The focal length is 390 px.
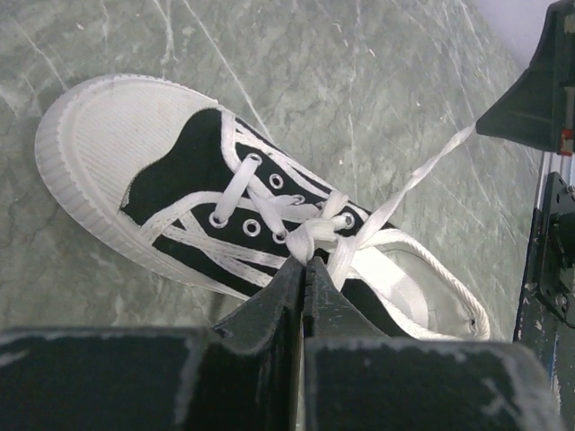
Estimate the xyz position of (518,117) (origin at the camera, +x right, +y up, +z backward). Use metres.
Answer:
(0.184, 0.078, -0.292)

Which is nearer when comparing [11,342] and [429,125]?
[11,342]

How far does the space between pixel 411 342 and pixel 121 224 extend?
0.160m

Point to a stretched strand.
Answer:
(420, 174)

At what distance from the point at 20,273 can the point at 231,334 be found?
0.145 m

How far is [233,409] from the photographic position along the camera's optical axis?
0.047m

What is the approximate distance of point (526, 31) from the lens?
1.769 ft

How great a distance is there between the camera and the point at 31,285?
7.05 inches

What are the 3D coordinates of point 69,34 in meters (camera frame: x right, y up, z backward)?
(-0.115, 0.096, -0.216)

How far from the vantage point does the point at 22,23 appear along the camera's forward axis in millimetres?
205

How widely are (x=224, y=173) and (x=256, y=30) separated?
5.80 inches

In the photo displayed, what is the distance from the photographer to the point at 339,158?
0.297 m

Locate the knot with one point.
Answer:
[315, 232]

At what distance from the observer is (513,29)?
1.781 feet

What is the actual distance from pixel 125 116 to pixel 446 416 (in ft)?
0.596

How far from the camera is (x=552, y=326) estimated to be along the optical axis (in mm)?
401

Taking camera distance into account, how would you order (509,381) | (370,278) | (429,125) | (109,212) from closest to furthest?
(509,381), (109,212), (370,278), (429,125)

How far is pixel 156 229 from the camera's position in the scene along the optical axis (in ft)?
0.563

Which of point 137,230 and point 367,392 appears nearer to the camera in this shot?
point 367,392
